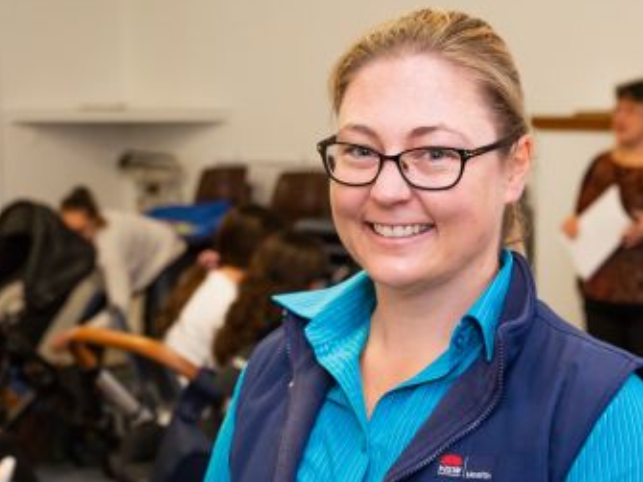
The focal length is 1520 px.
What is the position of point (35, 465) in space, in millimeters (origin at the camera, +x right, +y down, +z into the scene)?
(-1097, 861, 5797)

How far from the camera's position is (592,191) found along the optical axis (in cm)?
516

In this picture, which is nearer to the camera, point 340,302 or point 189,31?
point 340,302

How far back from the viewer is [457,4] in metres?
6.62

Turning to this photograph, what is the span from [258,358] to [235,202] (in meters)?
5.81

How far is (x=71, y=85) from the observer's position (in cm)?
798

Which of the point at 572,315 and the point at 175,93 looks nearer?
the point at 572,315

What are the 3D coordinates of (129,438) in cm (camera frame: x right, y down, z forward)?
(-50, 52, 397)

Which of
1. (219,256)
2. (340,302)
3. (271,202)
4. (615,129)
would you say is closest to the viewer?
(340,302)

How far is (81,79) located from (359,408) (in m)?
6.84

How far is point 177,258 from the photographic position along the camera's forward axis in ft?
20.3

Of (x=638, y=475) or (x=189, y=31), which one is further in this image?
(x=189, y=31)

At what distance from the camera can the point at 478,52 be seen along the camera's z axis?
1.35m

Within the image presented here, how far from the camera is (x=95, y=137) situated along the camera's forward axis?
26.4 feet

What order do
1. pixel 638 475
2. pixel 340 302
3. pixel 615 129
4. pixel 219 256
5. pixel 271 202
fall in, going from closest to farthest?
1. pixel 638 475
2. pixel 340 302
3. pixel 219 256
4. pixel 615 129
5. pixel 271 202

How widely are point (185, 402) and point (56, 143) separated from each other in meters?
4.85

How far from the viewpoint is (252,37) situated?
7.58 meters

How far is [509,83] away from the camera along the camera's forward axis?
4.48 feet

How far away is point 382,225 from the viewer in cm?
134

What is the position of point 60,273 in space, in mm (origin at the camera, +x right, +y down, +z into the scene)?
(-982, 124, 5730)

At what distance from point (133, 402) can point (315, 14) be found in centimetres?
311

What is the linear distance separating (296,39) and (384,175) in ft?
20.1

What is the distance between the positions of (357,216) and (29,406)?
13.8 ft
